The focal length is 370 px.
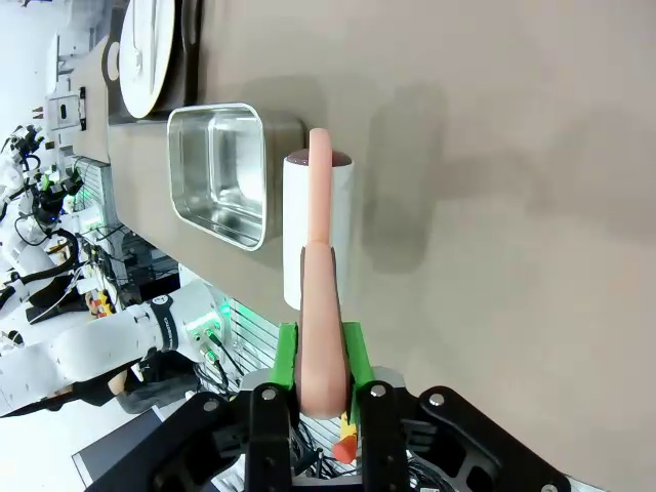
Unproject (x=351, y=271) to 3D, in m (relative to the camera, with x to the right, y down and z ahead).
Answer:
(0.021, 0.017, 0.348)

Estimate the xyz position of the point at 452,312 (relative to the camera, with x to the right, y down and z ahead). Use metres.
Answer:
(0.101, 0.048, 0.289)

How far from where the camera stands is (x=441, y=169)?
264mm

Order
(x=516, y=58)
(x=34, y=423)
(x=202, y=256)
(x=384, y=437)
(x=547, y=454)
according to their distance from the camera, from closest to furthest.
(x=384, y=437), (x=516, y=58), (x=547, y=454), (x=202, y=256), (x=34, y=423)

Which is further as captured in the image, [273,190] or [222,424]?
[273,190]

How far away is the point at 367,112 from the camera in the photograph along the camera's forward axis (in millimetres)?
290

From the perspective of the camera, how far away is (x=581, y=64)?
0.572 feet

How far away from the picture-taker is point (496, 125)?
0.227 meters

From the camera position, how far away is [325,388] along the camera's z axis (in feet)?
0.368

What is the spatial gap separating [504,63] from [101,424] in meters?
3.064

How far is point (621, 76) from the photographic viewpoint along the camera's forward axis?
0.522ft

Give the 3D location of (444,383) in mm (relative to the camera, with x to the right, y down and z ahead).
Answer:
(105, 118, 311)

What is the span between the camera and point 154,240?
0.638 meters

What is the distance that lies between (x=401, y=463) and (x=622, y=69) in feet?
0.808

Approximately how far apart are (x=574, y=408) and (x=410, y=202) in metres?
0.217

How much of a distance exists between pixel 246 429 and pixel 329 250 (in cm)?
9.8

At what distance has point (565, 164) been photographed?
7.99 inches

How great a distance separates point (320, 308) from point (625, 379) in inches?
9.50

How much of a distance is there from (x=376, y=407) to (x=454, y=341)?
0.716 ft

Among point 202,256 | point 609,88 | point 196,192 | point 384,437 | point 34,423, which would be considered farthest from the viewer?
point 34,423

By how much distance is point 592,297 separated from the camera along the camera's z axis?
0.210 m

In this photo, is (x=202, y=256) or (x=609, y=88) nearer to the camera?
(x=609, y=88)

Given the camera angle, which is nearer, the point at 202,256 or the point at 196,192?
the point at 196,192
